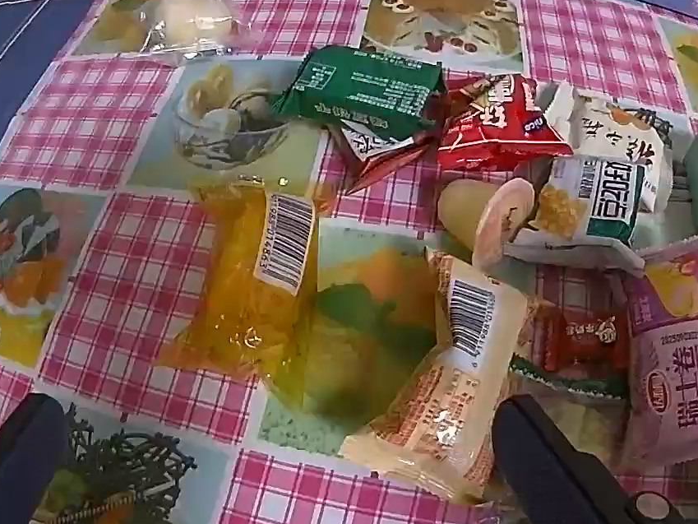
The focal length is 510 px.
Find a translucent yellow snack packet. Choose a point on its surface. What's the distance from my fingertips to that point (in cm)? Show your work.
Where the fingertips would meet: pixel (275, 384), depth ≈ 13.1 cm
Translucent yellow snack packet: pixel (257, 295), depth ≈ 20.8 cm
Ahead = object depth - fingertip depth = 20.8 - 13.1 = 7.7 cm
Right of the fingertips ≈ -0.7 cm
Down from the fingertips ≈ -1.7 cm
Straight-line distance = sqrt(ahead^2 + right^2 + down^2) = sqrt(7.7^2 + (-0.7)^2 + (-1.7)^2) = 7.9 cm
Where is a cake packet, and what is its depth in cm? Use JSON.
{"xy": [586, 213], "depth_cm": 20.4}
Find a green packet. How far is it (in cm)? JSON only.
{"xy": [385, 90], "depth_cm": 23.8}
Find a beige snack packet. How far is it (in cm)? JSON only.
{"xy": [431, 440], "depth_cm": 17.3}
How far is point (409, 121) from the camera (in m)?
0.232
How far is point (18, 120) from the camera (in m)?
0.368
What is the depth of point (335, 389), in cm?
22.5
